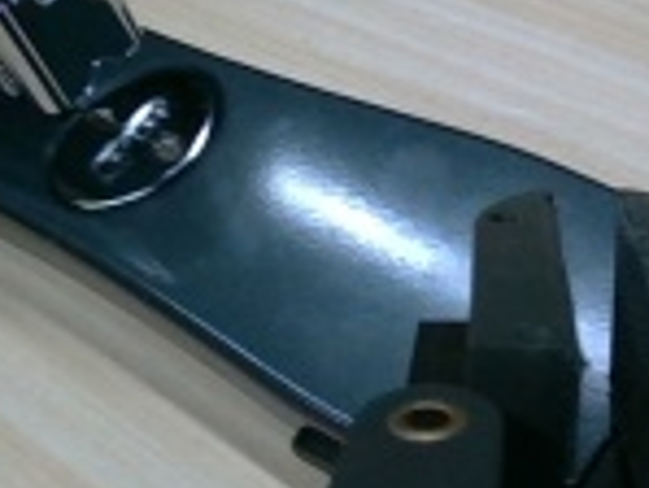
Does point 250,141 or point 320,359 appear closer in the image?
point 320,359

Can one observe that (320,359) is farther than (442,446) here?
Yes

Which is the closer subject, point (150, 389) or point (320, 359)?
point (320, 359)

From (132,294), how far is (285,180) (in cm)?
2.5

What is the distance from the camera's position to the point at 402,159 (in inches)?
5.16

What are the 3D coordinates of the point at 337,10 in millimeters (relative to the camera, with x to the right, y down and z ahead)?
(3, -44, 178)

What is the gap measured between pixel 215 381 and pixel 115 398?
0.047ft

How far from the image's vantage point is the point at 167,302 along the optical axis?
0.129 metres

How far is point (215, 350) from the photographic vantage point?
12.5 cm

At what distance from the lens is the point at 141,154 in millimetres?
140

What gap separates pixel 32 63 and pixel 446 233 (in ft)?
0.190

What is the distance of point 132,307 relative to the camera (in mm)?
139

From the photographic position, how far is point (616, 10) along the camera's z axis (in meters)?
0.161

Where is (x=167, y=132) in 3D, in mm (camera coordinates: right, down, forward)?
(-22, -16, 141)

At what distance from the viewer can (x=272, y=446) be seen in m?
0.129

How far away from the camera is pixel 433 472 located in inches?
2.39

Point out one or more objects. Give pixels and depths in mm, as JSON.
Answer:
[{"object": "round anvil plate", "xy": [132, 132], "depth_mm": 143}]

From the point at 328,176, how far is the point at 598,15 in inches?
2.51
